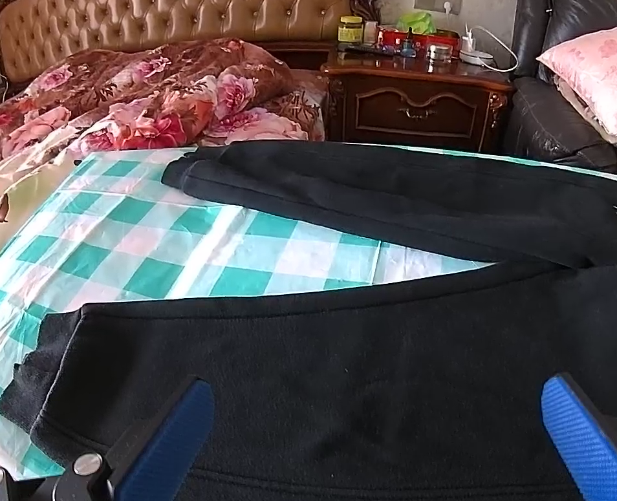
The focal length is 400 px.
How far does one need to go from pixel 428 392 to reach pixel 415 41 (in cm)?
127.3

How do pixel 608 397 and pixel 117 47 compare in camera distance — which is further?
pixel 117 47

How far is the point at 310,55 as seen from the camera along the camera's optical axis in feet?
4.766

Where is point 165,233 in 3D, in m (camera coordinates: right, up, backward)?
(-0.201, 0.025, -0.538)

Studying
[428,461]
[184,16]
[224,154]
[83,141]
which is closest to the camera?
[428,461]

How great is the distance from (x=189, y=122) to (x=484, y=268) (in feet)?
2.845

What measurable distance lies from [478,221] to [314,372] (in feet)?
0.938

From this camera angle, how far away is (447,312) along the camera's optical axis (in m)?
0.363

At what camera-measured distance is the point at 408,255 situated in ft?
1.505

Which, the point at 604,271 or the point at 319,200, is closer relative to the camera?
the point at 604,271

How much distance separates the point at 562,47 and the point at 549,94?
170 millimetres

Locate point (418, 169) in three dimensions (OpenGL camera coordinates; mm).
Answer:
(172, 130, -612)

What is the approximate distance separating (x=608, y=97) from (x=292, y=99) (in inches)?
36.90

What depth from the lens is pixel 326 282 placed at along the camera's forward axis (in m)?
0.425

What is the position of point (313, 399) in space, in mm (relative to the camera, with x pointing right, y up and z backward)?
(1, -120, -309)

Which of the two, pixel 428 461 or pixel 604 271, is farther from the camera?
pixel 604 271

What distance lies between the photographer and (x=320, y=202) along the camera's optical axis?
550 mm

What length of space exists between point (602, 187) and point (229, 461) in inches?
25.76

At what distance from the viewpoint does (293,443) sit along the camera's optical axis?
0.920 feet

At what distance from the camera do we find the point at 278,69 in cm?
123.5

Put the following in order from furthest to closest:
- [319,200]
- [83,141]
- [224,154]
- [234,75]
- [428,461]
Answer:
1. [234,75]
2. [83,141]
3. [224,154]
4. [319,200]
5. [428,461]

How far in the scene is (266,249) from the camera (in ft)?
1.598

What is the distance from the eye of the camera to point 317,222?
1.709 feet
